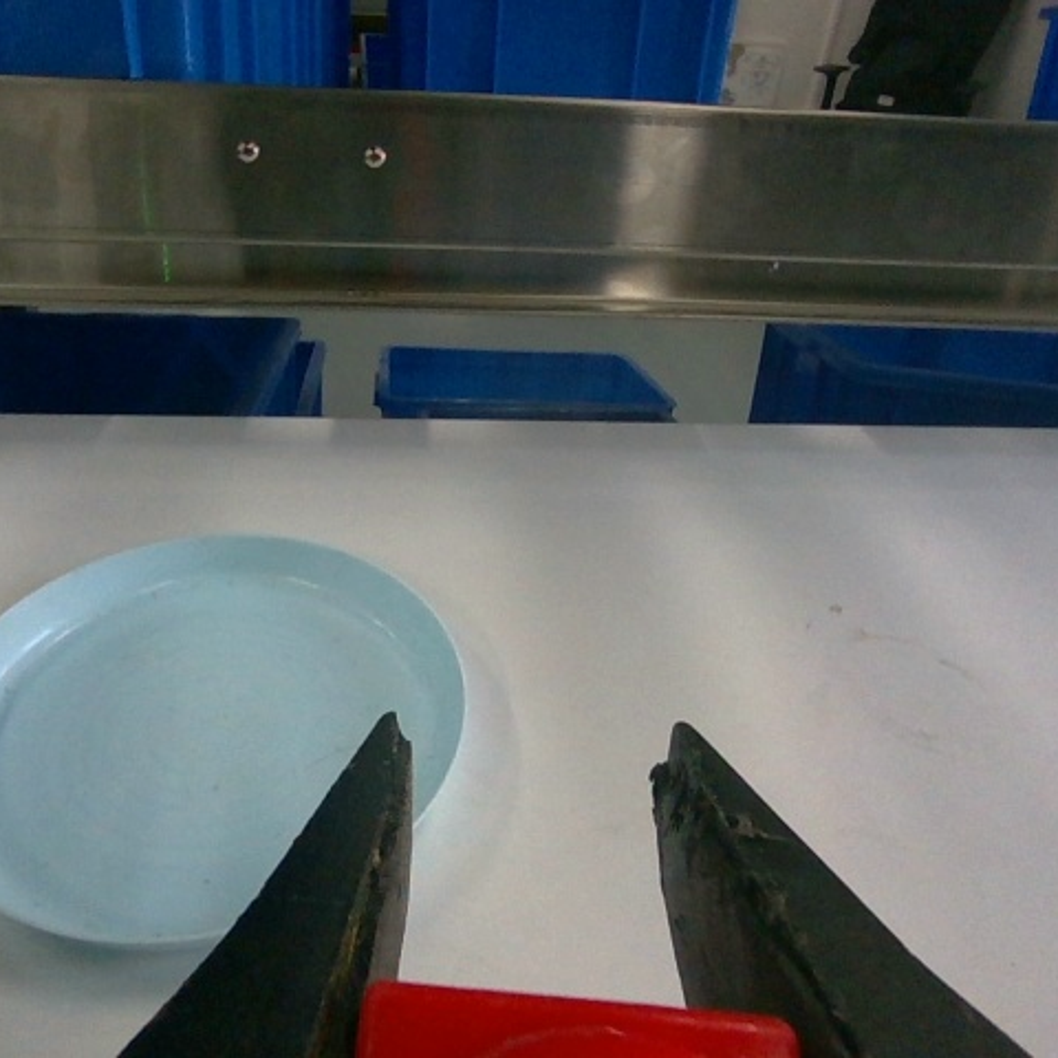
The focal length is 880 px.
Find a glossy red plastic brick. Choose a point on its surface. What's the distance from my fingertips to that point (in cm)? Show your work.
Where the fingertips would meet: at (531, 745), depth ≈ 10.1 cm
Glossy red plastic brick: at (567, 1021), depth ≈ 6.2 cm
Ahead = object depth - fingertip depth = 6.2 - 10.1 = -3.9 cm
Right of the fingertips ≈ -0.1 cm
Down from the fingertips ≈ 1.1 cm
Distance = sqrt(ahead^2 + right^2 + down^2) = sqrt((-3.9)^2 + (-0.1)^2 + 1.1^2) = 4.1 cm
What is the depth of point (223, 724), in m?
0.317
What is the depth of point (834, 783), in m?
0.317
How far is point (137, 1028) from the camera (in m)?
0.222
